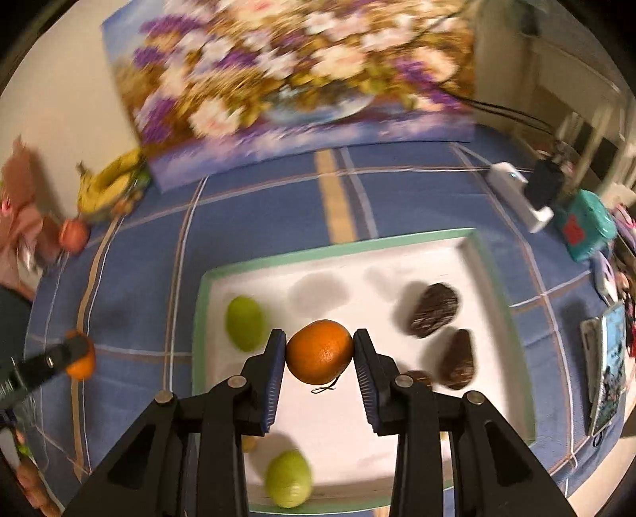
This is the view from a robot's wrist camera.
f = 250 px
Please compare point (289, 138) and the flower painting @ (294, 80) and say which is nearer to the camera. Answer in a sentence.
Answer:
It looks like the flower painting @ (294, 80) is nearer.
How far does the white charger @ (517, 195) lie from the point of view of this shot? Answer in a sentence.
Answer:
The white charger @ (517, 195) sits about 0.243 m away.
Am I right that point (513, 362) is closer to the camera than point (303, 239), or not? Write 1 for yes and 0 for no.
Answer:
1
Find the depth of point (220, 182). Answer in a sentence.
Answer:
It's about 0.352 m away.
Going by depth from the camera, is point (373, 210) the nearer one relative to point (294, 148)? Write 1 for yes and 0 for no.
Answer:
1
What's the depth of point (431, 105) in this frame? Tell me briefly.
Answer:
About 0.295 m from the camera.
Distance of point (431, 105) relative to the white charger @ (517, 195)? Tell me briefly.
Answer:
Approximately 0.195 m.
